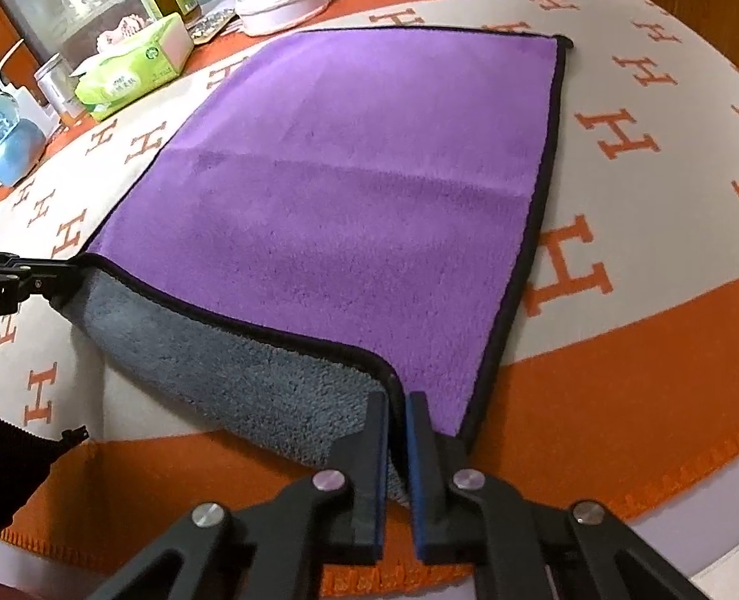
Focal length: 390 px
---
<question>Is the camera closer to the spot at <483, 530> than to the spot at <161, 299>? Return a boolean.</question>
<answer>True</answer>
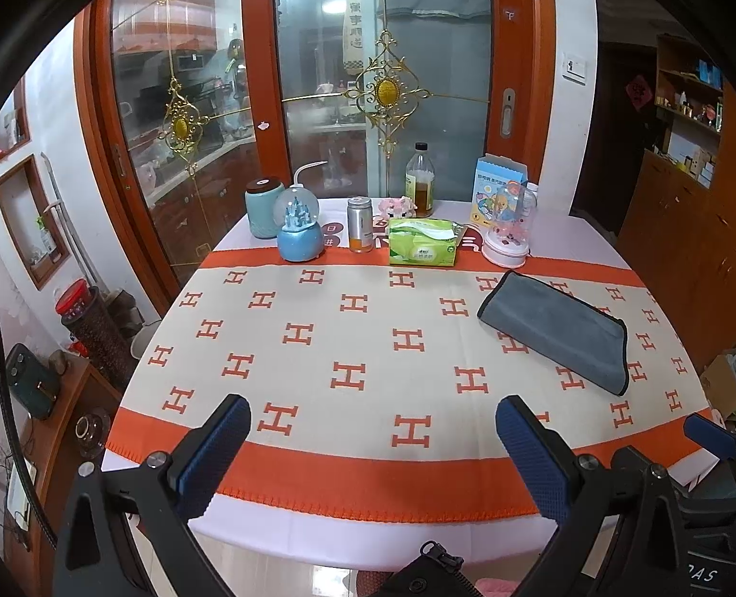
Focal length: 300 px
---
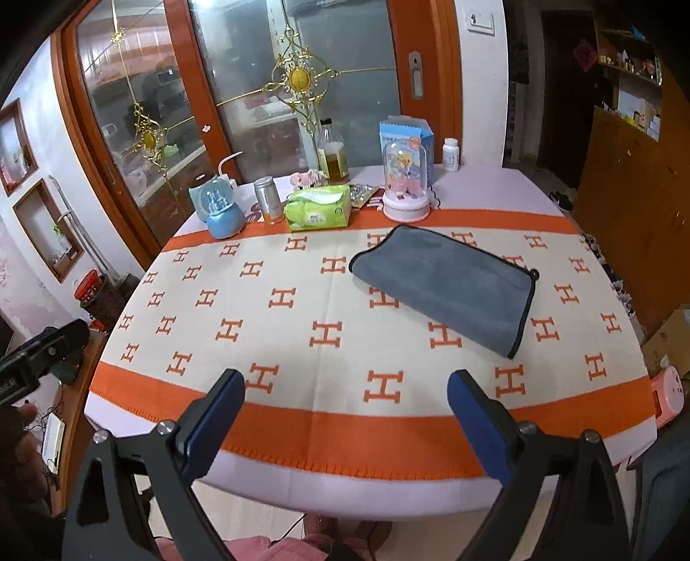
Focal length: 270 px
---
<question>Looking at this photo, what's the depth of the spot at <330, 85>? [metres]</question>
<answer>0.616 m.</answer>
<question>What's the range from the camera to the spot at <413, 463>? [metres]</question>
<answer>0.252 m.</answer>
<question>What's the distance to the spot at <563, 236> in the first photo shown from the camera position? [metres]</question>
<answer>0.174 m.</answer>
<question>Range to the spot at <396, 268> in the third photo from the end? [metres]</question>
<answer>0.180 m.</answer>
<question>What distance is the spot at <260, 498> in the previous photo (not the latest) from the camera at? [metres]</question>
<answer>0.268 m.</answer>
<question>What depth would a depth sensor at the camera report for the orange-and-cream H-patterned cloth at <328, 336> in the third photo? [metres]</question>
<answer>0.386 m.</answer>
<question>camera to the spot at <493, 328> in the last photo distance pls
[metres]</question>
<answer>0.325 m.</answer>
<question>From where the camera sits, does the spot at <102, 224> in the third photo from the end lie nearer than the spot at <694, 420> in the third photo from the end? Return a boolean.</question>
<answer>False</answer>
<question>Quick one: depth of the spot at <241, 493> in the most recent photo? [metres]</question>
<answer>0.246 m.</answer>
